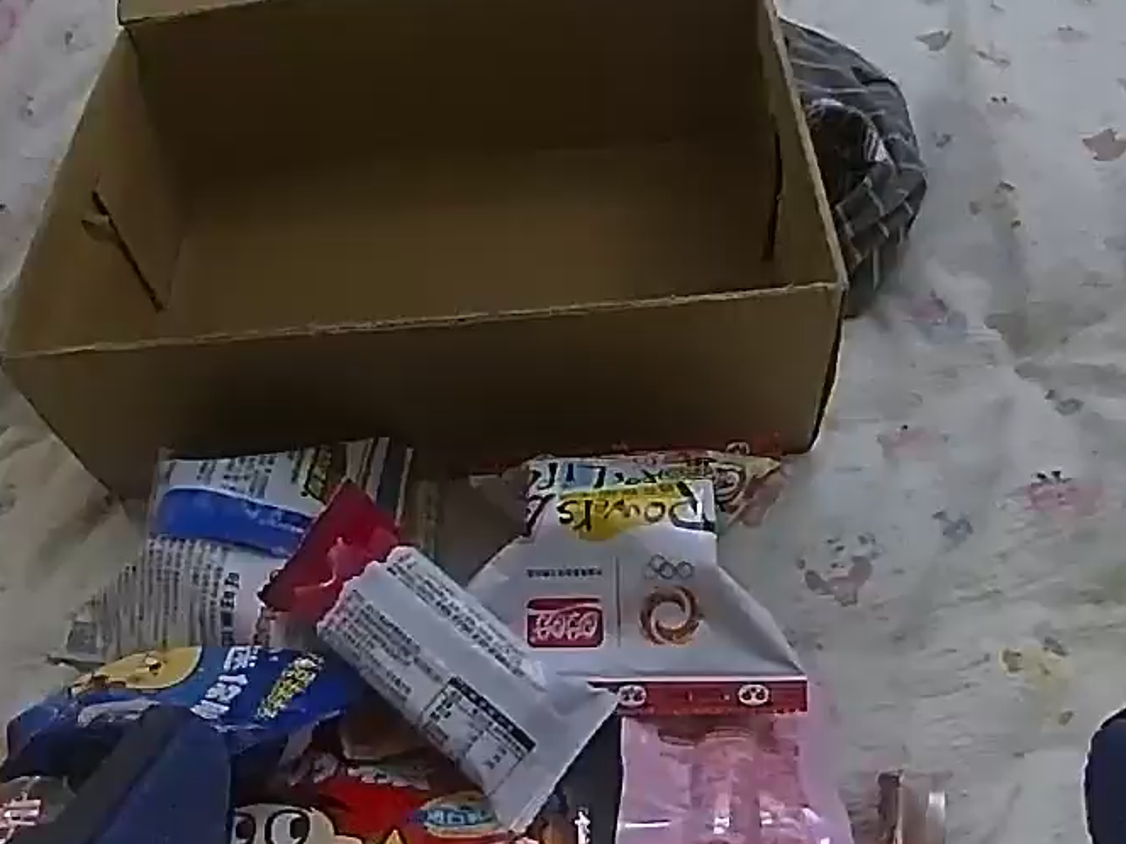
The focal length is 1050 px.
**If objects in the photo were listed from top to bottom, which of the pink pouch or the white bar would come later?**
the pink pouch

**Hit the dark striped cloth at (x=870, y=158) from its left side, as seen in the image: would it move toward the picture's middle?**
no

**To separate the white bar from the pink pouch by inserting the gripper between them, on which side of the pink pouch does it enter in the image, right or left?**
left

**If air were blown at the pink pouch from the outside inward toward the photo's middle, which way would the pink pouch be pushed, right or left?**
left

